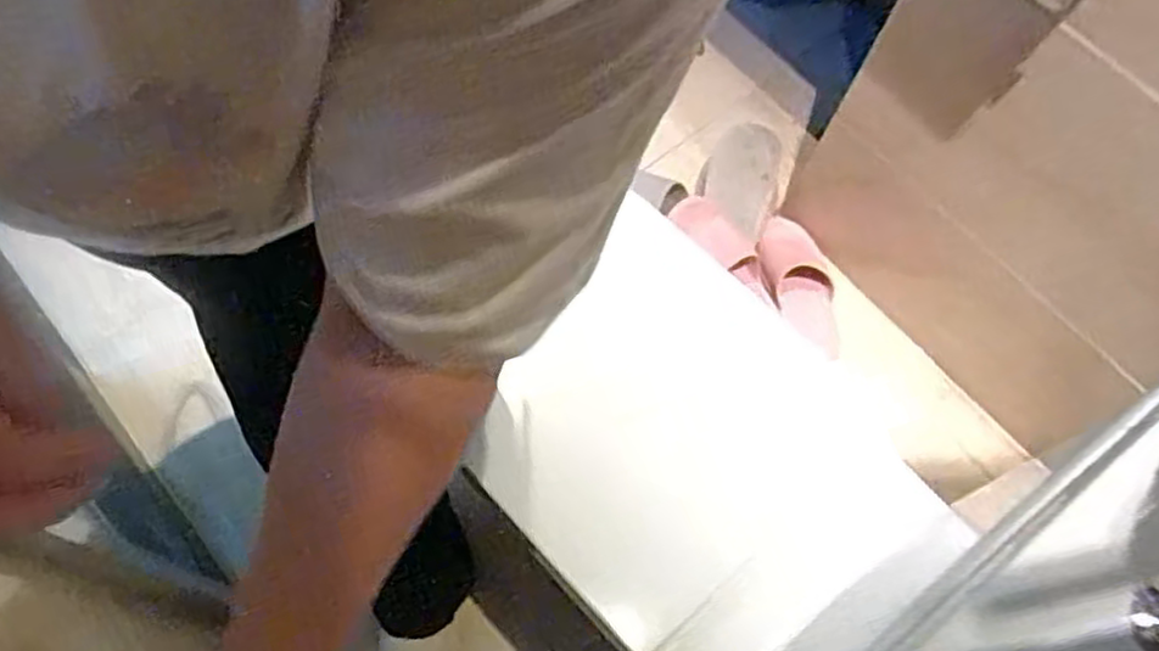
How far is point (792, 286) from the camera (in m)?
1.272
